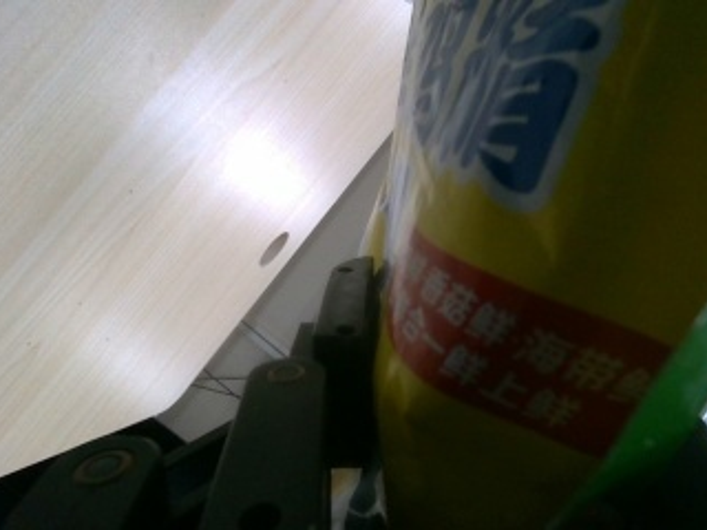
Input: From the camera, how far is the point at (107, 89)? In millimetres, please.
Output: Depth: 227 millimetres.
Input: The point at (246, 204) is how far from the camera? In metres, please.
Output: The point at (246, 204) sits about 0.45 metres away.
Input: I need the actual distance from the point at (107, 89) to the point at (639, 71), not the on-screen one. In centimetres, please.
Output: That's roughly 24 centimetres.
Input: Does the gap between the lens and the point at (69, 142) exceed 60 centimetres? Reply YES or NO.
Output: NO.
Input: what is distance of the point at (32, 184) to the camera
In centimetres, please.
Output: Maybe 23 centimetres.
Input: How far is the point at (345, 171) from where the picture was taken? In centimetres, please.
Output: The camera is 64 centimetres from the point at (345, 171).
